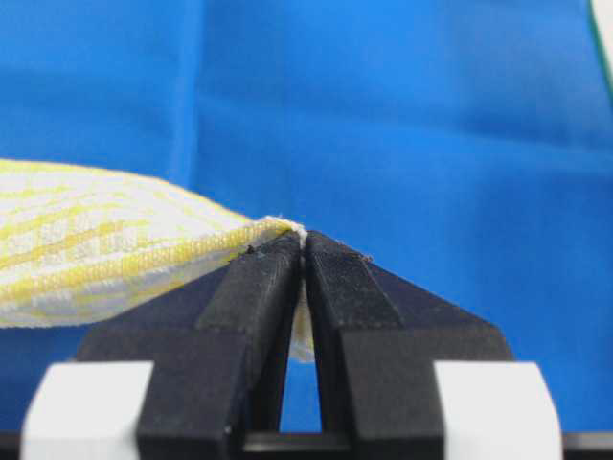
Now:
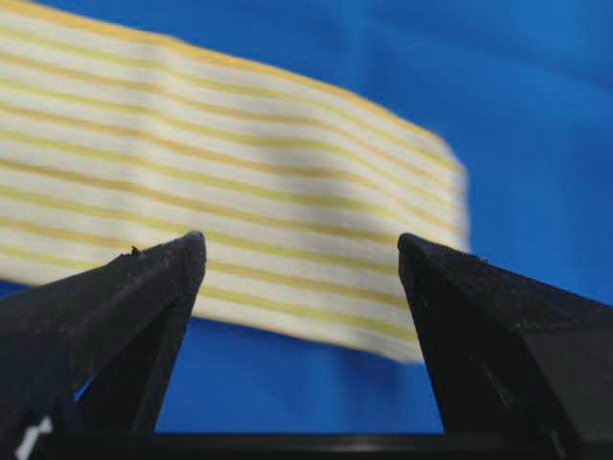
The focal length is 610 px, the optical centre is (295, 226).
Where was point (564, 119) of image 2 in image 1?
[427, 170]
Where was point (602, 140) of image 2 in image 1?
[475, 187]
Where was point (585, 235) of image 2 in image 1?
[473, 304]
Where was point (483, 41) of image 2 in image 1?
[318, 96]
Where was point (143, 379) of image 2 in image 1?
on the gripper
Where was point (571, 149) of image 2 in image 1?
[440, 203]
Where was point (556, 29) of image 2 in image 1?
[402, 71]
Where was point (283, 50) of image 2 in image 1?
[67, 140]
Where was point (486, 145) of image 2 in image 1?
[336, 215]
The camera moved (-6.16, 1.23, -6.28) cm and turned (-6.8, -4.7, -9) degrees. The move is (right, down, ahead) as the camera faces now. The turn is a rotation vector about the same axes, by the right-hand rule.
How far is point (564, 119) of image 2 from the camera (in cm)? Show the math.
In image 1: (427, 170)
Lens distortion: small
Corrected for the turn = (427, 170) rotated by (6.8, 4.7, 9) degrees = (496, 120)
Parallax in x = 496 − 564 = -68 px
Pixels from centre = 496 − 295 = 201 px
Depth = (focal length × move right − pixels from centre × move ahead) ÷ parallax = (610 × (-6.16) − 201 × (-6.28)) ÷ (-68) = (-3757.6 − (-1262.28)) ÷ (-68) = -2495.32 ÷ (-68) = 36.7 cm
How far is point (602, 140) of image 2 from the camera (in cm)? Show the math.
In image 1: (475, 187)
Lens distortion: small
Corrected for the turn = (475, 187) rotated by (6.8, 4.7, 9) degrees = (543, 146)
Parallax in x = 543 − 602 = -59 px
Pixels from centre = 543 − 295 = 248 px
Depth = (focal length × move right − pixels from centre × move ahead) ÷ parallax = (610 × (-6.16) − 248 × (-6.28)) ÷ (-59) = (-3757.6 − (-1557.44)) ÷ (-59) = -2200.16 ÷ (-59) = 37.3 cm
